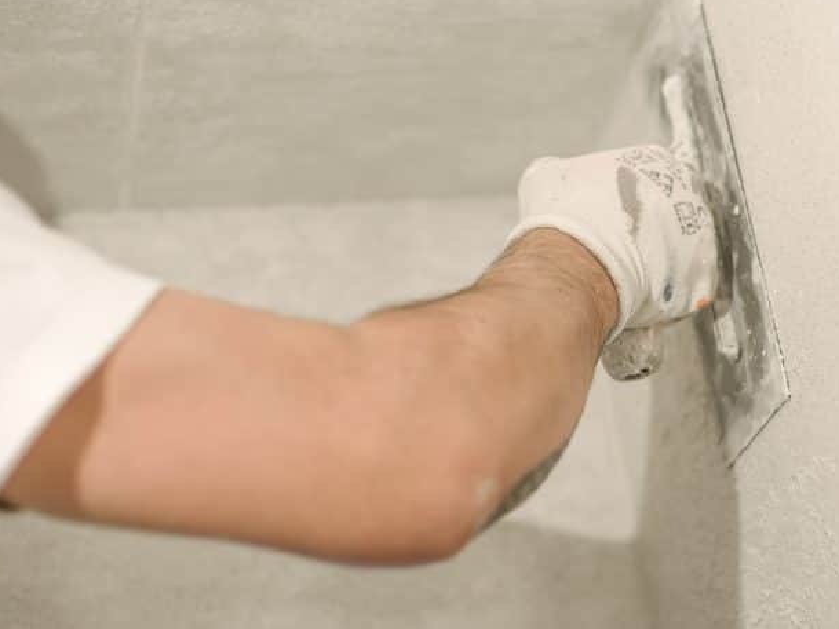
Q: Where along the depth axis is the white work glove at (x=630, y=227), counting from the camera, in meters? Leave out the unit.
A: 0.789
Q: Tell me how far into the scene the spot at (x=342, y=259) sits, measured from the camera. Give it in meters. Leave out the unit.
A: 1.066
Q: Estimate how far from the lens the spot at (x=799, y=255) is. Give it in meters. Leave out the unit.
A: 0.754
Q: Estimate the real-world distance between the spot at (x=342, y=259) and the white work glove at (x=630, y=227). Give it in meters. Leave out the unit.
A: 0.344
